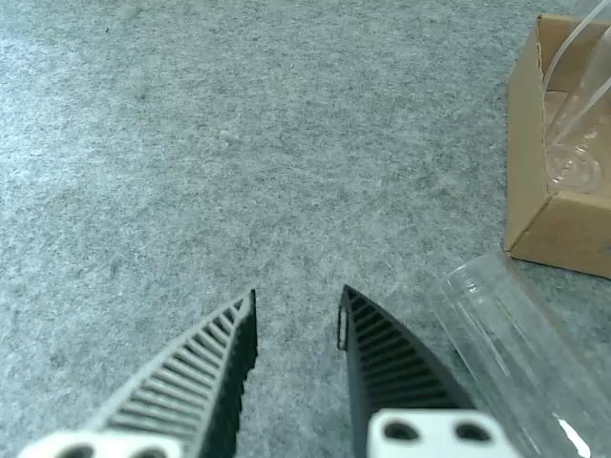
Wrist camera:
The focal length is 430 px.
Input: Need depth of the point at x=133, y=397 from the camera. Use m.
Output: Approximately 0.083 m.
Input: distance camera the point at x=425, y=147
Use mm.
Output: That's 267 mm.
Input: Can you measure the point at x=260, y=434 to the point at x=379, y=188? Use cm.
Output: approx 14.3 cm
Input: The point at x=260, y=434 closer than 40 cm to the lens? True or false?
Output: true
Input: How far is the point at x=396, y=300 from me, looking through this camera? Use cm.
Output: It's about 21.4 cm away.
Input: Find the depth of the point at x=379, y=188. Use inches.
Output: Estimated at 9.7 in.
